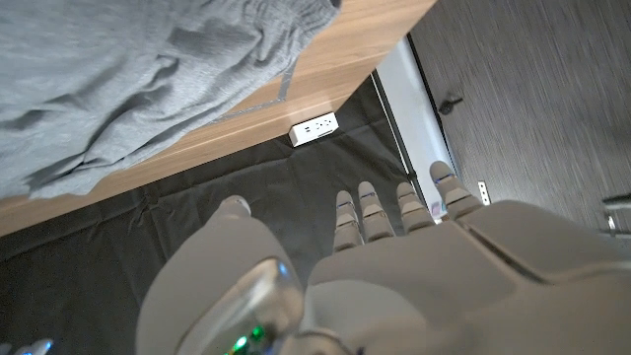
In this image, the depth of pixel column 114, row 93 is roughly 17.1cm.
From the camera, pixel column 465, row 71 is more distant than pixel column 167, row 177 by 62.9cm.
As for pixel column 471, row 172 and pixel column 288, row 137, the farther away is pixel column 471, row 172.
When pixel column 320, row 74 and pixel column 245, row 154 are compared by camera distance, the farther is pixel column 245, row 154.
